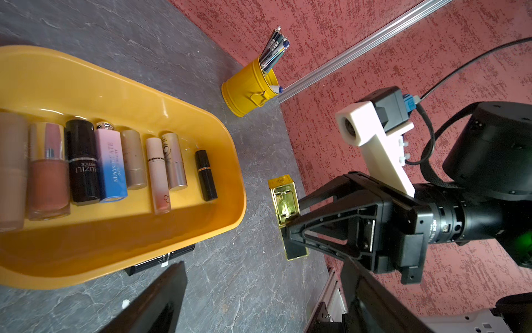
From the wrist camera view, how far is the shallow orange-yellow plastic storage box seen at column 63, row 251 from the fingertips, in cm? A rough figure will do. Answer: about 18 cm
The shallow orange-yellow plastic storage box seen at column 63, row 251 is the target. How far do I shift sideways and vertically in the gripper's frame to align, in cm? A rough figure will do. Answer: left by 17 cm; down by 4 cm
